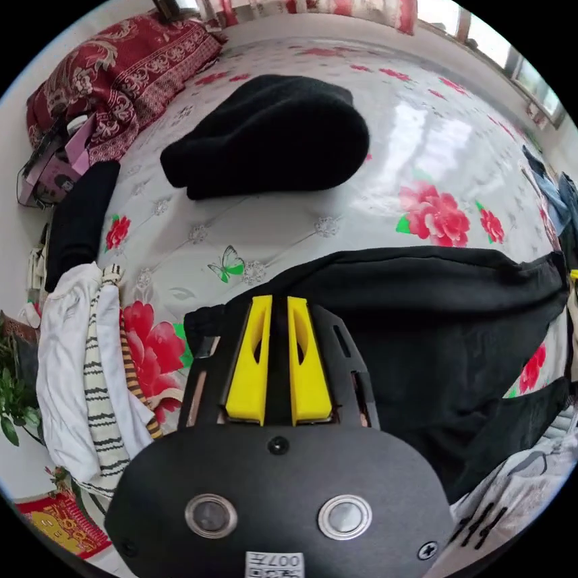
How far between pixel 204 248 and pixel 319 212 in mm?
168

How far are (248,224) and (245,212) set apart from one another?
21mm

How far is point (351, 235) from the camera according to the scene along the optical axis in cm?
23.8

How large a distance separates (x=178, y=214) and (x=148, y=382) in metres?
0.272

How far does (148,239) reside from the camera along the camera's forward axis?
0.870 ft

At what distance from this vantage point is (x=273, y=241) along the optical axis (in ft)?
0.799

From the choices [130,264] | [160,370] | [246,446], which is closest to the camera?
[246,446]

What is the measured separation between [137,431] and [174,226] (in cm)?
29.7

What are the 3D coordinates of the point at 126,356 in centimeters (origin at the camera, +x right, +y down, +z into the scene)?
(-24.0, 9.7, 20.5)

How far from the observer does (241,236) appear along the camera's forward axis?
0.816 ft

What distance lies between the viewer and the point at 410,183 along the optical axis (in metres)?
0.250

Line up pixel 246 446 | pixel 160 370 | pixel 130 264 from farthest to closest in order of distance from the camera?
pixel 130 264 > pixel 160 370 > pixel 246 446

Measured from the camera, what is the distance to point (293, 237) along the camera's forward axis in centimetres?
24.3

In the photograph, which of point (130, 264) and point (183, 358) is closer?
point (183, 358)

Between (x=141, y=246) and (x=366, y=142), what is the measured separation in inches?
14.31

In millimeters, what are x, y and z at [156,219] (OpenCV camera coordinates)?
(-232, -125, 273)

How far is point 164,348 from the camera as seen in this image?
0.224 meters

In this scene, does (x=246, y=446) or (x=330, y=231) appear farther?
(x=330, y=231)

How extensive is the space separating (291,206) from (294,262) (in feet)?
0.273

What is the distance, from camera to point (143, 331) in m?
0.232

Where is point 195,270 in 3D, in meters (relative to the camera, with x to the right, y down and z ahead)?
(-0.129, -0.026, 0.244)

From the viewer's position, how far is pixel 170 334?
22.7 centimetres
